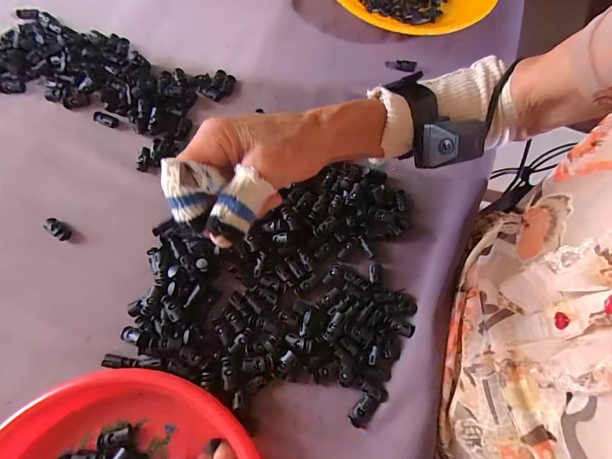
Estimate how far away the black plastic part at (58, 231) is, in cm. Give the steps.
Edges: (44, 221), (72, 237)
Real span ~ 3.3 cm
Span in pixels = sqrt((72 - 44)**2 + (237 - 221)**2) = 32 px
Focal length ~ 350 px
Depth = focal length * real span / span in pixels = 350 * 3.3 / 32 = 36.1 cm
